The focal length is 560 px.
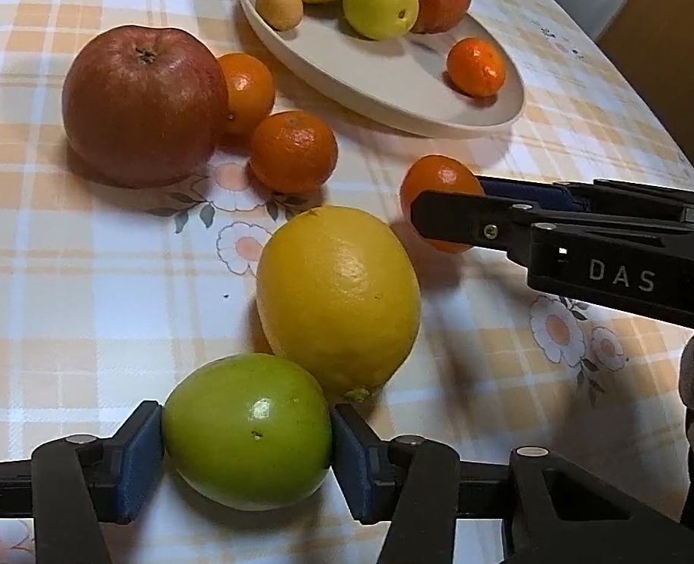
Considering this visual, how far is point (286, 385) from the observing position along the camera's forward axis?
0.139 meters

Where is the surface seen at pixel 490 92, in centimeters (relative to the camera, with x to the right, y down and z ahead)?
(9.6, -12.0, 34.2)

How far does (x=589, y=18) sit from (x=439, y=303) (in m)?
1.386

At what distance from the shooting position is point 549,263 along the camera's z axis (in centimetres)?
16.4

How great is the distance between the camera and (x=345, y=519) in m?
0.178

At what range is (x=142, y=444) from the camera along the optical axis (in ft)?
0.382

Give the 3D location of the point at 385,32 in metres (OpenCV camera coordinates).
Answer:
(0.029, -0.153, 0.326)

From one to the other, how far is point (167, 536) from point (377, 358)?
0.273ft

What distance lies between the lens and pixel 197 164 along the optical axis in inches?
8.12

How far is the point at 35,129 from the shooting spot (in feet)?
0.678

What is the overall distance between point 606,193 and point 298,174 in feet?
0.434

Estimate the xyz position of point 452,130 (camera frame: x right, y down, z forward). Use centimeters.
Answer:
(5.7, -7.8, 28.4)

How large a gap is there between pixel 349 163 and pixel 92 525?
0.228m

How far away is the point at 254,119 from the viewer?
0.770ft

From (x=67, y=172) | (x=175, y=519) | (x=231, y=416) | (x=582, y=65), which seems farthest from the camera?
(x=582, y=65)

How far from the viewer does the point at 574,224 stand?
17.0 centimetres

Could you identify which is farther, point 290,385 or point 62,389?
point 62,389

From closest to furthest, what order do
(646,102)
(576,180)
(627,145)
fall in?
(576,180), (627,145), (646,102)

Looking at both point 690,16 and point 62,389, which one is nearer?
point 62,389

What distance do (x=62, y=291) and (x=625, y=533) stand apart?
0.179m

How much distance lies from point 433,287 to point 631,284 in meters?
0.114

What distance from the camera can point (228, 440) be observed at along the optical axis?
5.05 inches

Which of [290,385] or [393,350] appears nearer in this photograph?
[290,385]
